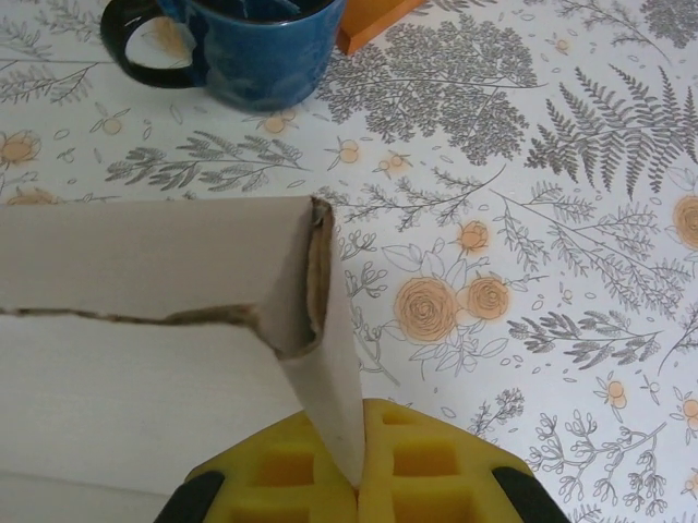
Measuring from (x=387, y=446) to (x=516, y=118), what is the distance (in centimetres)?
27.2

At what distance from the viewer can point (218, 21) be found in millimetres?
170

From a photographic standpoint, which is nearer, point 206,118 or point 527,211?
point 206,118

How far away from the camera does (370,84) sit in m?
0.27

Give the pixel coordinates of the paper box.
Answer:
[142,283]

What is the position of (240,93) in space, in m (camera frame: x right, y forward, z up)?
(-0.060, 0.226, 0.090)

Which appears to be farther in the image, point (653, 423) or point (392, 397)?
point (653, 423)

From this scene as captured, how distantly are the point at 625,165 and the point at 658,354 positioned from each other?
0.13m

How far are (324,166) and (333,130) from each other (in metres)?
0.02

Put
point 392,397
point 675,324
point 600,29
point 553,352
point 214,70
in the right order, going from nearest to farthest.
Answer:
point 214,70 < point 392,397 < point 553,352 < point 675,324 < point 600,29

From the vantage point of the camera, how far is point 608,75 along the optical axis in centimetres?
30.7

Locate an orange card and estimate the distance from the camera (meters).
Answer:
(371, 20), 0.258 meters

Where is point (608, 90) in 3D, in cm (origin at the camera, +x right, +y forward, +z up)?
(18.5, 30.5, 12.3)

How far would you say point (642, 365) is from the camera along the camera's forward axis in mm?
277

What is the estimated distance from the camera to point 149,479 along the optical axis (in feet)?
0.59

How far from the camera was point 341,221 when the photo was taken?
0.829 feet

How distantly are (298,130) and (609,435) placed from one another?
27.1cm

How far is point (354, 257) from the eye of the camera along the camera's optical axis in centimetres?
25.1

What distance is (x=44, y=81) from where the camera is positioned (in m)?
0.23

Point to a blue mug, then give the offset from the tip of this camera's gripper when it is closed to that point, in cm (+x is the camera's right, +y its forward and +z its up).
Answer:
(256,44), offset (-4.2, 8.9, 12.9)
